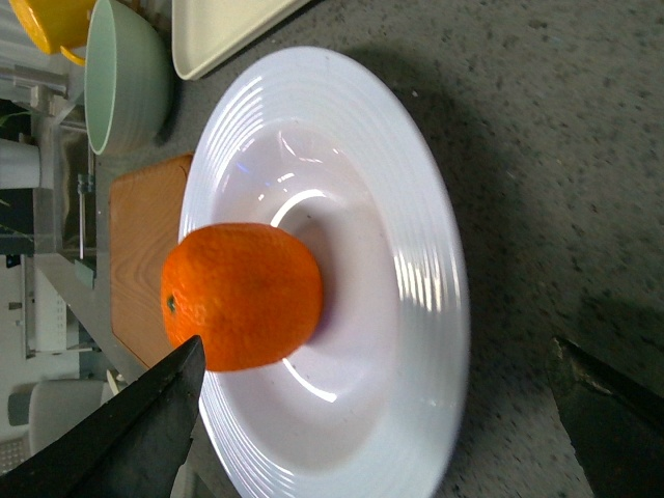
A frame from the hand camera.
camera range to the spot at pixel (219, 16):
0.296 metres
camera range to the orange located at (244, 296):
0.167 metres
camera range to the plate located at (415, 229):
0.126 metres
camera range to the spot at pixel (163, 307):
0.190 metres
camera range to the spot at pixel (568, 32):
0.120 metres
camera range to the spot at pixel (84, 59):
0.417 metres
